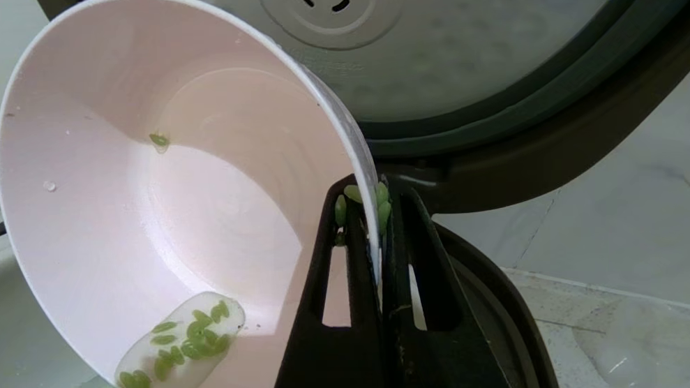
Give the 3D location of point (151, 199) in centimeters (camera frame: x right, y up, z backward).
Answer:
(-8.0, -0.2, -18.3)

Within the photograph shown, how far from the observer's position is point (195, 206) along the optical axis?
0.593ft

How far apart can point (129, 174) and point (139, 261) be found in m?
0.035

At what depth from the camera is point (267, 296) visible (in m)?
0.183

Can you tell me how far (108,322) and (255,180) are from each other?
0.076 metres

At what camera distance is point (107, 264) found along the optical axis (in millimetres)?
169

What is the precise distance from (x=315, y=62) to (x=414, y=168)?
2.54 inches

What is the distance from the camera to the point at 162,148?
17.4 cm

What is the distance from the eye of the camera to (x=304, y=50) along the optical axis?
19.9cm

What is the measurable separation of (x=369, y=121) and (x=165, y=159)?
3.64 inches

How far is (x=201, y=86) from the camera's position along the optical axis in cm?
15.9

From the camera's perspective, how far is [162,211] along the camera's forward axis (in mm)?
184

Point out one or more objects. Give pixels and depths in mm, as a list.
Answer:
- bowl (160, 237): 186 mm

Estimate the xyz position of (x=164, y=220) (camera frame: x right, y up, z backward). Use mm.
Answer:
(-76, -11, -185)

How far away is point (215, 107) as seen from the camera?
16.1 cm
